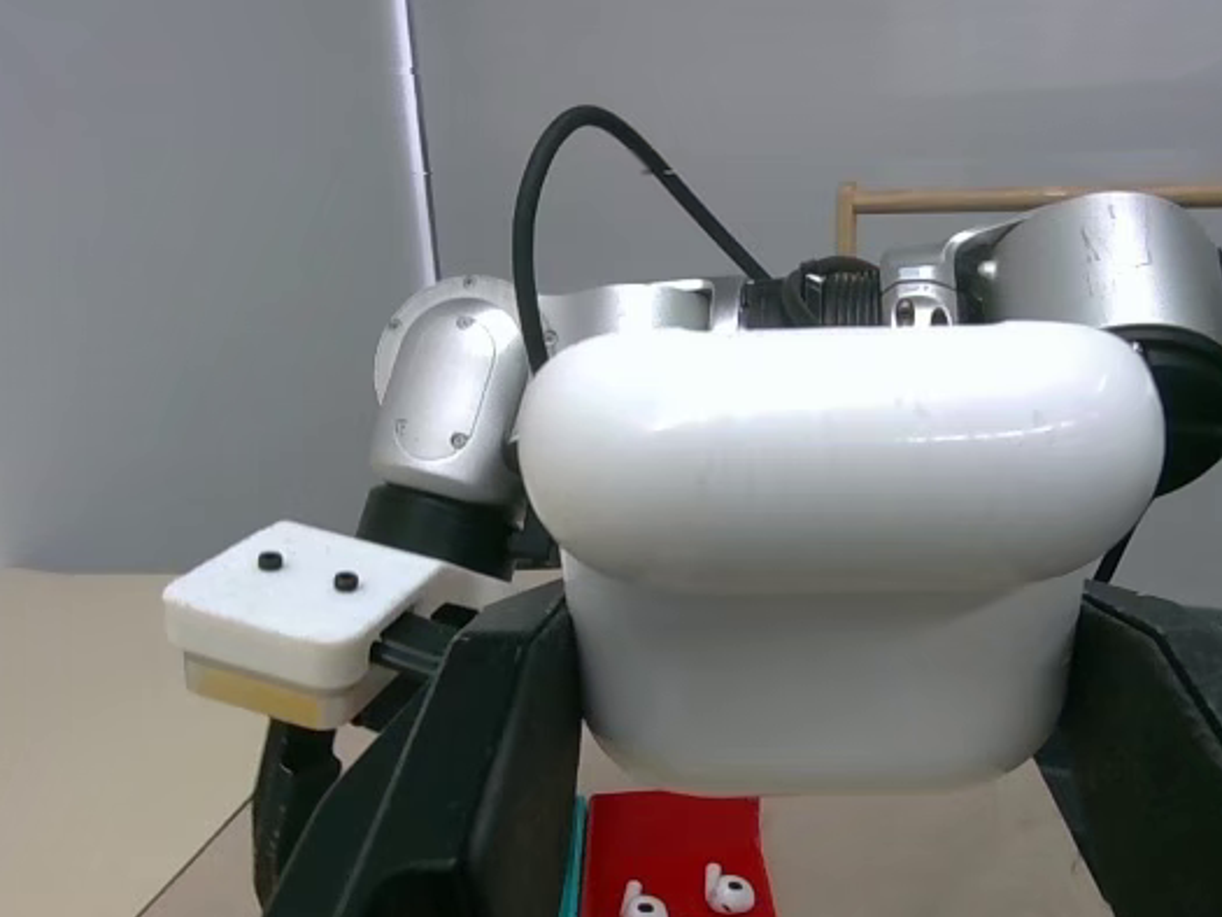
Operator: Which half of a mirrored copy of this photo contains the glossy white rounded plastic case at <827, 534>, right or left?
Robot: left
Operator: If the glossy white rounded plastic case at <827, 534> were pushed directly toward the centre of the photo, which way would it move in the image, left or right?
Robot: left
